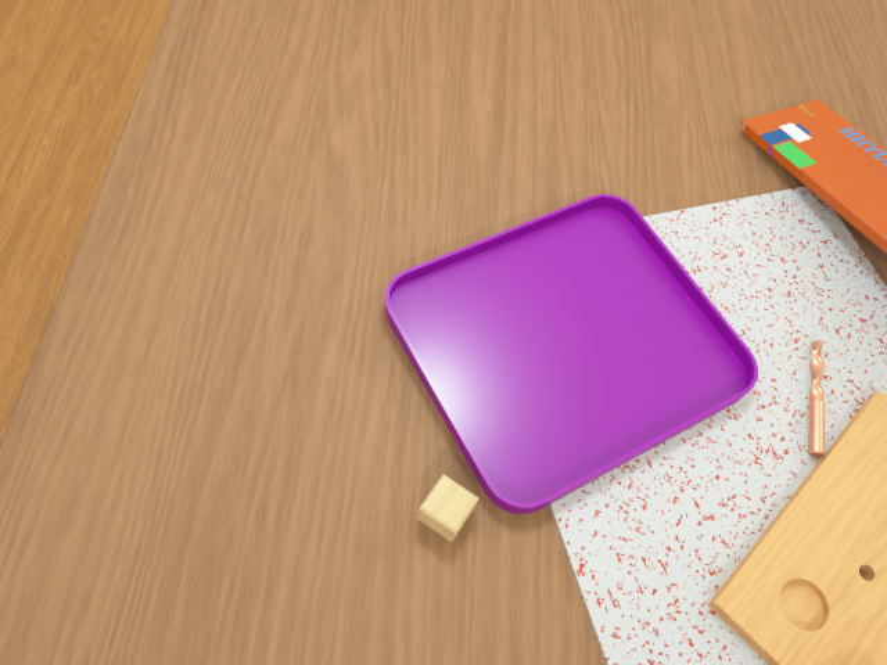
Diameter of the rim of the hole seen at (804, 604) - 2.2 centimeters
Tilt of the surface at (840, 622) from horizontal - 0 deg
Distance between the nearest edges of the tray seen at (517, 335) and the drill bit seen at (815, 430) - 3.1 centimeters
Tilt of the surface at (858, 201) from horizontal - 11 deg
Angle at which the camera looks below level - 61 deg
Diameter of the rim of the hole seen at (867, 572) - 0.7 centimeters
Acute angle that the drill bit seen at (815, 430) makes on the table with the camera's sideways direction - 74 deg
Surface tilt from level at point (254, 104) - 0 deg
